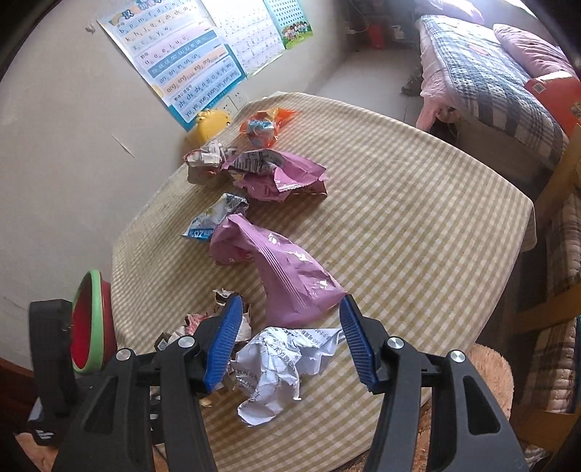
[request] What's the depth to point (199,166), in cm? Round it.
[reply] 28 centimetres
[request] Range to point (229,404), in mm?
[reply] 175 millimetres
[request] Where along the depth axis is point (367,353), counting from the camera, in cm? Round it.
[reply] 7 centimetres
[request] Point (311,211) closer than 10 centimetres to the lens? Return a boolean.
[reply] False
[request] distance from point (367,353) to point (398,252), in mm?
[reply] 141 millimetres
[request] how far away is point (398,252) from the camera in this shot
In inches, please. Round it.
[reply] 7 inches
